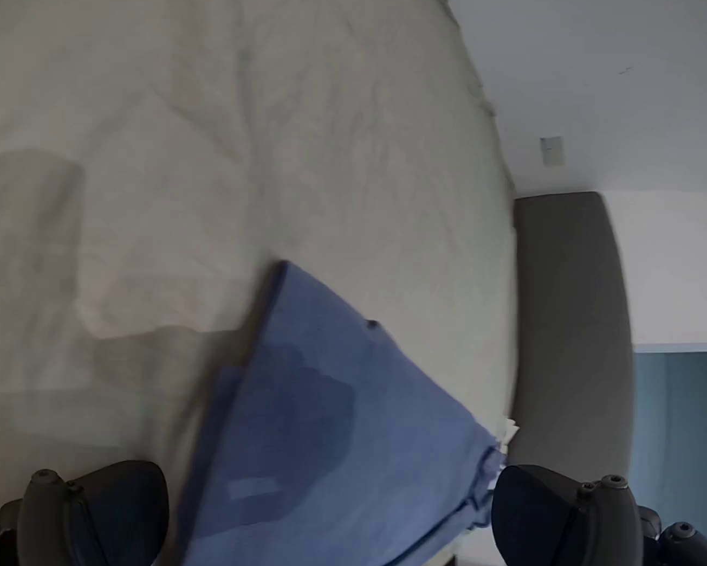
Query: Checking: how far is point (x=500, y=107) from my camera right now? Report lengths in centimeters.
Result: ~112.0 centimeters.
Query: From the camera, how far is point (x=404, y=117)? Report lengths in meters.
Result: ~0.259 meters.
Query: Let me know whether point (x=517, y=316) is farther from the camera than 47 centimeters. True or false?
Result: True.
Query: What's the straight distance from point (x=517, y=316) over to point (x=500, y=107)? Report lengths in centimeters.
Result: ~89.4 centimeters.
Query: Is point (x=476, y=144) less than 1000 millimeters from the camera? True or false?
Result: True.
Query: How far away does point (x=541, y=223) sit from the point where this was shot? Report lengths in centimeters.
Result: ~130.7 centimeters.
